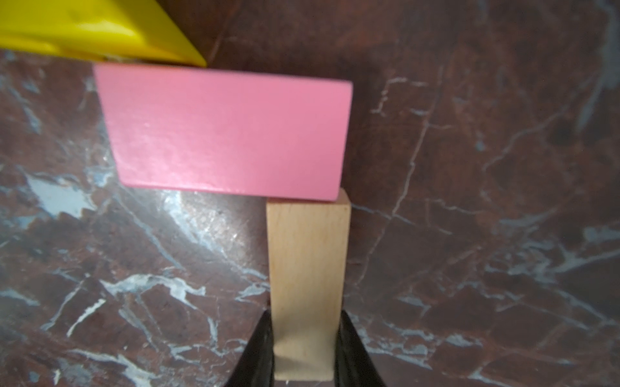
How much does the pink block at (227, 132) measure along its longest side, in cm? around 6.0 cm
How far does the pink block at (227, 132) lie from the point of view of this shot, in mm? The depth is 55 mm.
